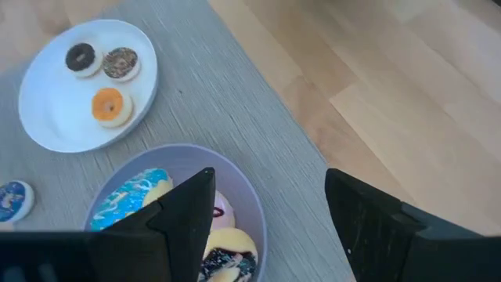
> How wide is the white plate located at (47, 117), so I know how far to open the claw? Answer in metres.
0.197
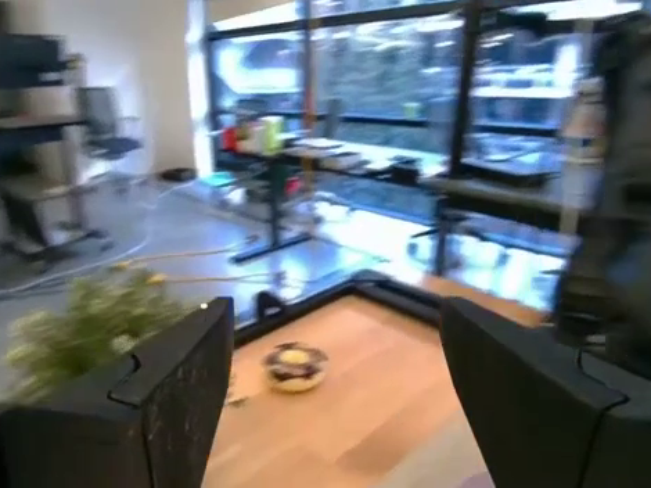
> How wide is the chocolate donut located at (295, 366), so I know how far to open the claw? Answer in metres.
0.083
